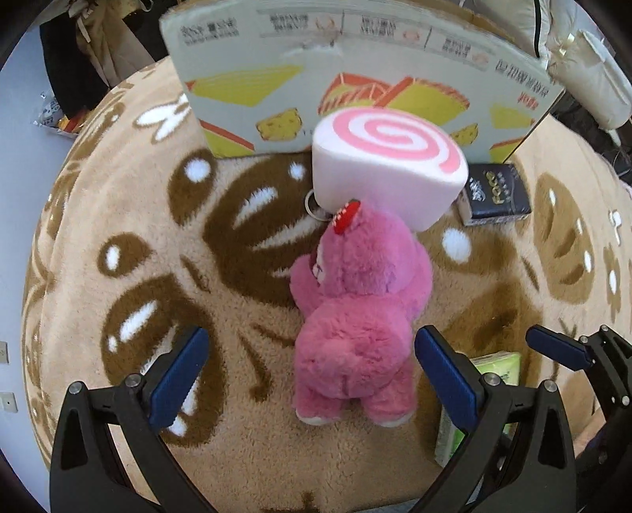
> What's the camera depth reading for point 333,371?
8.9 cm
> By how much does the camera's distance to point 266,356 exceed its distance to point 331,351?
4.1 cm
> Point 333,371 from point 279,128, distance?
13.4 cm
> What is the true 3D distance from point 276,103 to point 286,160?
5.1 cm
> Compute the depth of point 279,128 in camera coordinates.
13.2 cm
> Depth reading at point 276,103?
11.3 cm
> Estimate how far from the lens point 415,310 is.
10.8 cm
